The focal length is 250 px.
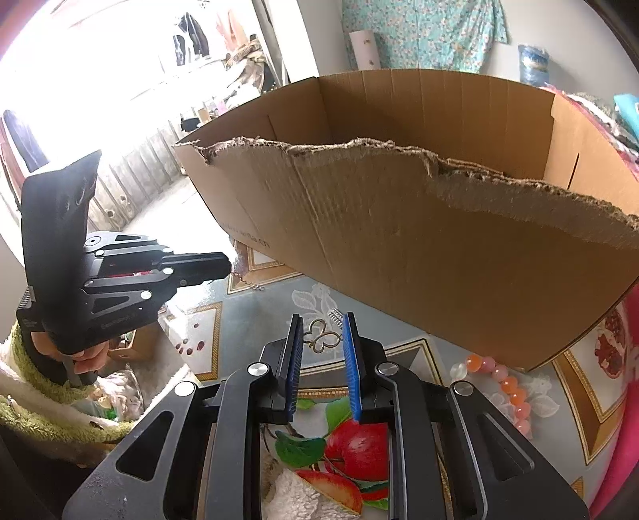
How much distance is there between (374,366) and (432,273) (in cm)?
4.5

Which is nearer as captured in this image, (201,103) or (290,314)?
(290,314)

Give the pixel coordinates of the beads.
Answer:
(507, 380)

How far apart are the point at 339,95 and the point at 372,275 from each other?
266 mm

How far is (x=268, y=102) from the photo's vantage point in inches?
9.11

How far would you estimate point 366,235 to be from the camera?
0.352 ft

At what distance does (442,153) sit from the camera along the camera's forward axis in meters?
0.25

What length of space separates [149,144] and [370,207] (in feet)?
8.51

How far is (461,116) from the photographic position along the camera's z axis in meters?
0.20

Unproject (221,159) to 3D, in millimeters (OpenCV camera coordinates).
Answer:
(-67, -64, 135)

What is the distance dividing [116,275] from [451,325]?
0.779ft

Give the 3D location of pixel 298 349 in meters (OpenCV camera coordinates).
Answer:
(-0.012, 0.037, 0.100)

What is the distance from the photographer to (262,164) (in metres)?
0.11

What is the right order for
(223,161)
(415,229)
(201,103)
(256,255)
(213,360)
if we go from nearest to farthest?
(415,229), (223,161), (213,360), (256,255), (201,103)

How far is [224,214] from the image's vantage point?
21.1 cm

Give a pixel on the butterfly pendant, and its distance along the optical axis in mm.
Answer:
(320, 340), 161 mm

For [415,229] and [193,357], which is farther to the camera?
[193,357]

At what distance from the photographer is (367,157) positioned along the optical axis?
0.07 meters

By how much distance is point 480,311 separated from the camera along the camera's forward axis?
0.09 meters
